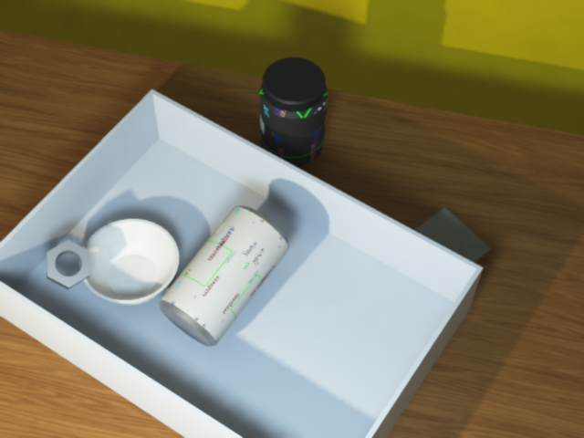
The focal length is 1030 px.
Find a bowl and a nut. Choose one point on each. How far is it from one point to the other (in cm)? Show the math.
Bowl: at (130, 261), depth ≈ 101.3 cm
Nut: at (75, 250), depth ≈ 95.0 cm
Offset in the image plane ≈ 4.4 cm
Depth offset = 101.3 − 95.0 = 6.3 cm
Total distance = √(offset in the image plane² + depth offset²) = √(4.4² + 6.3²) = 7.7 cm
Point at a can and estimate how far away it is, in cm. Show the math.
Pixel: (224, 275)
Opposite edges: (181, 330), (268, 219)
Size in pixels = √((268 − 181)² + (330 − 219)²) = 141 px
Actual size ≈ 13.0 cm
Depth = focal length × actual size / size in pixels = 1030 × 13.0 / 141 = 95.0 cm
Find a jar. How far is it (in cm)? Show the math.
Pixel: (293, 110)
Opposite edges: (260, 111), (326, 111)
Size in pixels = 326 − 260 = 66 px
Actual size ≈ 6.6 cm
Depth = focal length × actual size / size in pixels = 1030 × 6.6 / 66 = 103.0 cm
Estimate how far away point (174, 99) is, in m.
1.139
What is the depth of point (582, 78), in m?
1.298
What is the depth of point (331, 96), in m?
1.146
